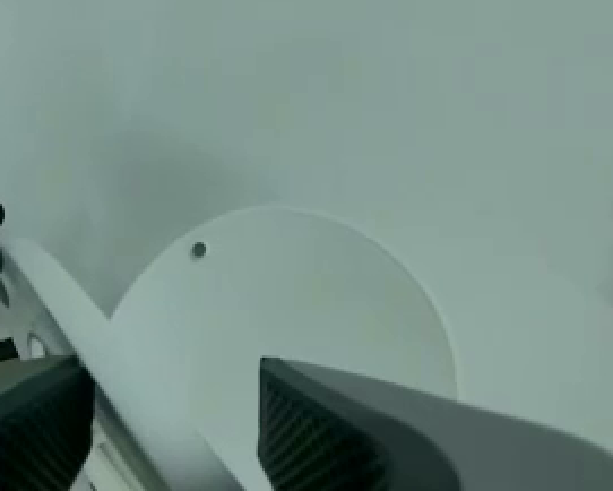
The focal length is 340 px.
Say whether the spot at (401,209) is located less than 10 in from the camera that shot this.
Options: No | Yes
No

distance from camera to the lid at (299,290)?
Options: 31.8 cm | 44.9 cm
31.8 cm

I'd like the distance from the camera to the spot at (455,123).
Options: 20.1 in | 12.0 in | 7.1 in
20.1 in

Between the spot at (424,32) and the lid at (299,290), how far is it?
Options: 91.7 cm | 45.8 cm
45.8 cm

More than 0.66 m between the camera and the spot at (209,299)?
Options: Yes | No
No

